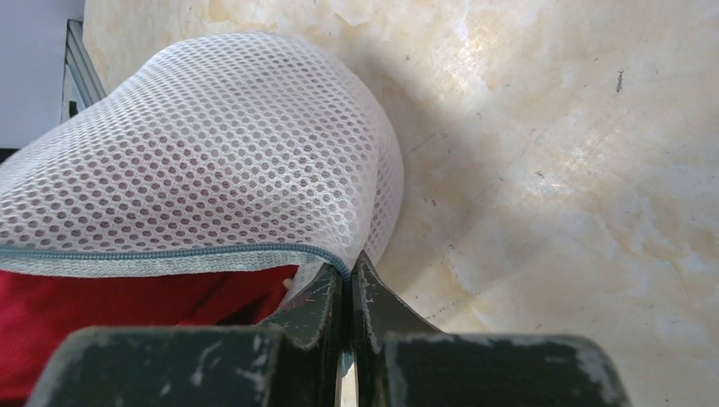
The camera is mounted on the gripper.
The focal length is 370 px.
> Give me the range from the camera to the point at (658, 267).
12.2 centimetres
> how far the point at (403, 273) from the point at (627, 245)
10.0 centimetres
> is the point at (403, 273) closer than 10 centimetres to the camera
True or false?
false
